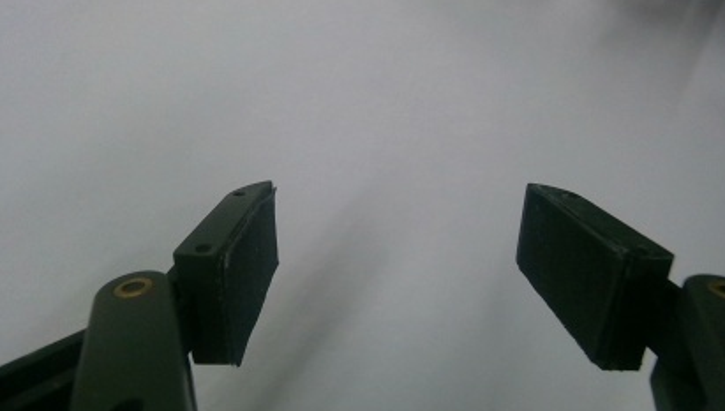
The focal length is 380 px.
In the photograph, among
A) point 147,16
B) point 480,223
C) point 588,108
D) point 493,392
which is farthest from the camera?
point 588,108

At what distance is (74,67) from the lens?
172 mm

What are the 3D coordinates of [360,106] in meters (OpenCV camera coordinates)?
(-0.001, -0.049, 0.189)

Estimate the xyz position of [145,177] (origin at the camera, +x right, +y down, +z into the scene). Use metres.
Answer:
(-0.090, -0.012, 0.156)

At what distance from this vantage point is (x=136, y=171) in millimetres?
156

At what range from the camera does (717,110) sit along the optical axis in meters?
0.230

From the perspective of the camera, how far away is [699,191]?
201mm

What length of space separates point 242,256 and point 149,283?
0.018 meters

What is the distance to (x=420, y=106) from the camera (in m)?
0.195

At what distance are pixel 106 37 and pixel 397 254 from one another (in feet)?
0.572

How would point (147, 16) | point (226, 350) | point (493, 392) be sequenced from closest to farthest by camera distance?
point (226, 350)
point (493, 392)
point (147, 16)

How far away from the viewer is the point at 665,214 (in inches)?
7.54

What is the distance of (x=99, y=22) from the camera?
0.186 meters

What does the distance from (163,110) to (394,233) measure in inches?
4.62

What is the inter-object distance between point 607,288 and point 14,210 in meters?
0.192

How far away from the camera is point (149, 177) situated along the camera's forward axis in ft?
0.511

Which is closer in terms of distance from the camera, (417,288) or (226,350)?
(226,350)

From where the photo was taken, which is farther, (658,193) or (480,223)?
(658,193)

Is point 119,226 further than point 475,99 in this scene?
No

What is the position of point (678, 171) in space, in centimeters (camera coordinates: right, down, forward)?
(16.9, -1.8, 20.5)

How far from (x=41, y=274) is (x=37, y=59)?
104 millimetres

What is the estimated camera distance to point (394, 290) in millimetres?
153

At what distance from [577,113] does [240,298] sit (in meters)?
0.208
